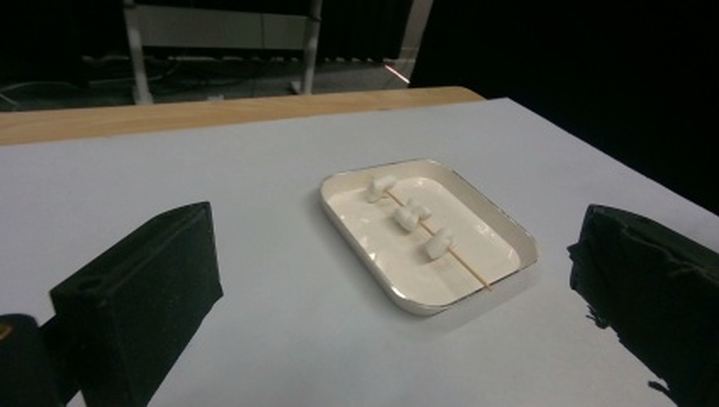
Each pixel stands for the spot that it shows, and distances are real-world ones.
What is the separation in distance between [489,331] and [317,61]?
7.680ft

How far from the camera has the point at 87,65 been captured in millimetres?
1579

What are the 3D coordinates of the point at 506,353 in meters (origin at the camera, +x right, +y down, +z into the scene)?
(0.096, 0.098, 0.241)

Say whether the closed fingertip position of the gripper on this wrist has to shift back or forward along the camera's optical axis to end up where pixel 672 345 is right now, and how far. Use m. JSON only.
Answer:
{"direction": "back", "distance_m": 0.051}

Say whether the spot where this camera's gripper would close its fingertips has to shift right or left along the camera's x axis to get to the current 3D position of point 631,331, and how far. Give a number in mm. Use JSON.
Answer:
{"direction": "right", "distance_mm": 43}

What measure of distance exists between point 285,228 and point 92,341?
0.766 ft

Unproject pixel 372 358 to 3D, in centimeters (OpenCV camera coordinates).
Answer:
(0.7, 9.2, 21.9)

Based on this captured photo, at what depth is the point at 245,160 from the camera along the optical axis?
34.7cm

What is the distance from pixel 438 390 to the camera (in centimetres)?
21.2

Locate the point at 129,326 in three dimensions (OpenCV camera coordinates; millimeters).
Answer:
(-38, 20, 60)

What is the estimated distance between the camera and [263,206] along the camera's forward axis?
0.304m

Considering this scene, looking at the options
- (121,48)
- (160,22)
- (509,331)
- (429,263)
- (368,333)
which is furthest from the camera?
(121,48)

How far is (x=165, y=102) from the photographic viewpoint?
158.9 centimetres

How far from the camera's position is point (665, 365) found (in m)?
0.063

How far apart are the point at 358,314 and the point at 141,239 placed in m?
0.188

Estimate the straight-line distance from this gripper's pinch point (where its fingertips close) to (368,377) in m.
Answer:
0.133

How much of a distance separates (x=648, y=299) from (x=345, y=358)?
17.6 centimetres

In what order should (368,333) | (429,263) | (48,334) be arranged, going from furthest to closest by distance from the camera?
1. (429,263)
2. (368,333)
3. (48,334)

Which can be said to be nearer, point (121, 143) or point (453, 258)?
point (453, 258)

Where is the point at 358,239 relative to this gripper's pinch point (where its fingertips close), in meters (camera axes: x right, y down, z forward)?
(-0.010, 0.021, 0.180)

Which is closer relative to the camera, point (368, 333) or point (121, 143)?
point (368, 333)

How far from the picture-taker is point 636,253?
0.228ft

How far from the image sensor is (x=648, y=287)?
67 mm

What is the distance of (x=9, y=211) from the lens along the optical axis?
0.816 feet

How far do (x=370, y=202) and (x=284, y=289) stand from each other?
12.2 cm

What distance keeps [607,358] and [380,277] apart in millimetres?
169

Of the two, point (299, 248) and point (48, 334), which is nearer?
point (48, 334)
